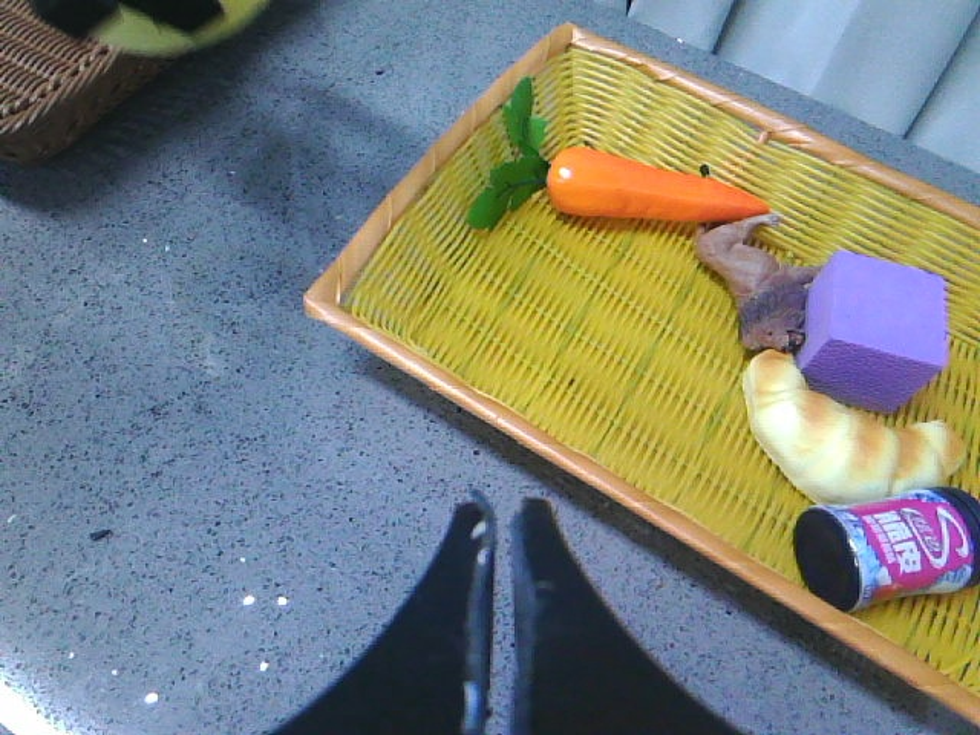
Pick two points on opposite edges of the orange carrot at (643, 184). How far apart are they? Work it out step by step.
Actual size ≈ 12.3 cm
Opposite edges: (547, 179), (742, 191)
Size in pixels = sqrt((742 - 547)^2 + (191 - 179)^2) = 195 px
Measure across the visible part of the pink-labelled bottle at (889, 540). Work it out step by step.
Actual size ≈ 4.3 cm
Opposite edges: (883, 500), (898, 596)
Size in pixels = sqrt((898 - 883)^2 + (596 - 500)^2) = 97 px
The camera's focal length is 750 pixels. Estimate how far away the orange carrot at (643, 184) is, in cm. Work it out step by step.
Depth = focal length * actual size / size in pixels = 750 * 12.3 / 195 = 47.3 cm
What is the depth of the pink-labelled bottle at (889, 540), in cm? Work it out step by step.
Depth = focal length * actual size / size in pixels = 750 * 4.3 / 97 = 33.2 cm
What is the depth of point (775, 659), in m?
0.361
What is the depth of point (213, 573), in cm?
35.0
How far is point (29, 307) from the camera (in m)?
0.410
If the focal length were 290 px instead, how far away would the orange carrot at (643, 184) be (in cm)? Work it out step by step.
Depth = focal length * actual size / size in pixels = 290 * 12.3 / 195 = 18.3 cm
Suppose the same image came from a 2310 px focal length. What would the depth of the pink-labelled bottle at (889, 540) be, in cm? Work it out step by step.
Depth = focal length * actual size / size in pixels = 2310 * 4.3 / 97 = 102.4 cm
